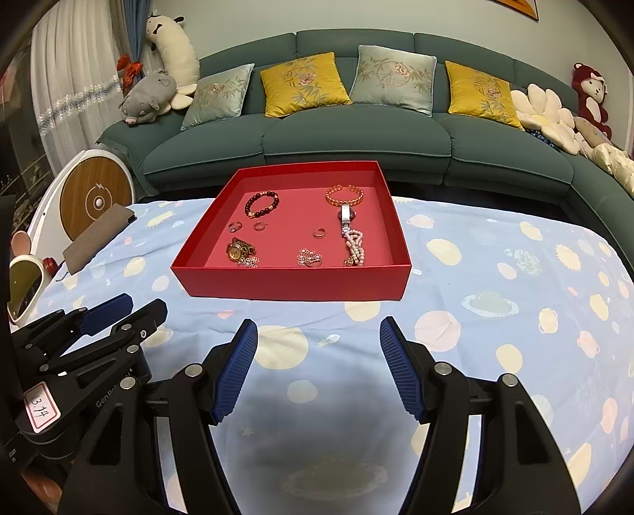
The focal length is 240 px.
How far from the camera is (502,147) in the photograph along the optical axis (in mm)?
661

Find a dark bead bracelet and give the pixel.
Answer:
(262, 204)

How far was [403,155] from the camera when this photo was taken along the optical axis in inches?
29.81

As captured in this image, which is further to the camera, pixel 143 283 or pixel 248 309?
pixel 143 283

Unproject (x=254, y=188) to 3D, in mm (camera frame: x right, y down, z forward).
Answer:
(-112, -122, 413)

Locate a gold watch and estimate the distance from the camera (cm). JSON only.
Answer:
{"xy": [239, 250], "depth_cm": 28.6}

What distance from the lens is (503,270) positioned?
239 millimetres

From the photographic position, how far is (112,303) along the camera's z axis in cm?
13.8

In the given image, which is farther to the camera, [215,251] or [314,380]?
[215,251]

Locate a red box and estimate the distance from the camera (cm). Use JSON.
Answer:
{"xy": [293, 283], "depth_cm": 22.2}

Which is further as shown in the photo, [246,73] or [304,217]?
[246,73]

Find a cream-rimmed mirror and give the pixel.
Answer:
(23, 285)

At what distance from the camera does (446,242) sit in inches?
11.20

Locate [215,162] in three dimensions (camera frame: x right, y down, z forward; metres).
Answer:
(-0.417, -0.388, 0.883)

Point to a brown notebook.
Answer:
[99, 238]

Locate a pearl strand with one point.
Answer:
(352, 234)

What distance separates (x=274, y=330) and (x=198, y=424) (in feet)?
0.553

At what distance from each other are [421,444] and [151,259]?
0.407 m

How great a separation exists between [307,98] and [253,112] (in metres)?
0.348

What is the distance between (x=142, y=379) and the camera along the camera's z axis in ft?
0.267

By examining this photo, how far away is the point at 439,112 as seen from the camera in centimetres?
96.3

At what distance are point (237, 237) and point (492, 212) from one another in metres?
0.404

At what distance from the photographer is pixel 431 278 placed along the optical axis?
0.247m
